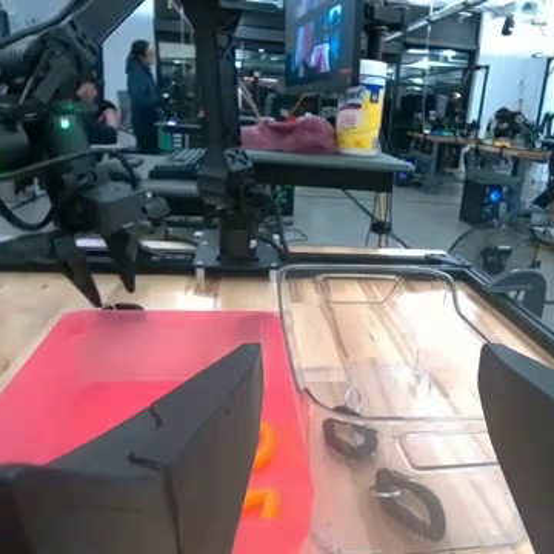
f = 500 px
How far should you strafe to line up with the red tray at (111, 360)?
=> Left: 20.4 centimeters.
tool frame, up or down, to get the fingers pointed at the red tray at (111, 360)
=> Down.
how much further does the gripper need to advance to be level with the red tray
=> 29.3 centimeters.
